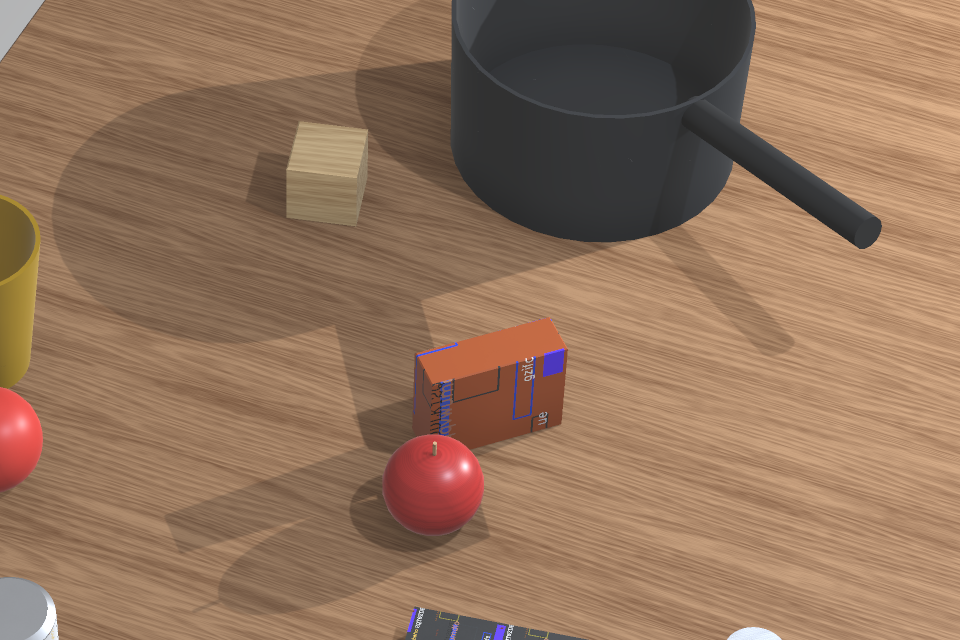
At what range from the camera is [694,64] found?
220.8cm

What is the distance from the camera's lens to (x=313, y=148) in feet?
6.868

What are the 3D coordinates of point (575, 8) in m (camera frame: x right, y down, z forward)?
(0.066, -0.216, 2.213)

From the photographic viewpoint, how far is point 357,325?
6.726ft

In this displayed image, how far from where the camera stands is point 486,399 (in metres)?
1.952

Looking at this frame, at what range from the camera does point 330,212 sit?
82.82 inches

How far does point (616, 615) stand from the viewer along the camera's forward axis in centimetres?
189.7

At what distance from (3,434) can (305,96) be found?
0.402 meters

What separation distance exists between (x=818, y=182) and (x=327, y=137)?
34.1 cm

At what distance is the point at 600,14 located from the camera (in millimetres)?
2218

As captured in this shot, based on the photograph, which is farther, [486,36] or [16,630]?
[486,36]

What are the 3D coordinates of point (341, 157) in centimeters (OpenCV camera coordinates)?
(-9.1, -10.6, 208.9)

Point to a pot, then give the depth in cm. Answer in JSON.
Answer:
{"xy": [616, 154], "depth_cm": 204.8}

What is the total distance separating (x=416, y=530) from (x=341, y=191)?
10.99 inches

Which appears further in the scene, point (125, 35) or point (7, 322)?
point (125, 35)

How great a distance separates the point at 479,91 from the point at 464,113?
0.040m

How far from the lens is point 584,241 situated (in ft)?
6.920

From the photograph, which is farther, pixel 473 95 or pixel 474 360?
pixel 473 95
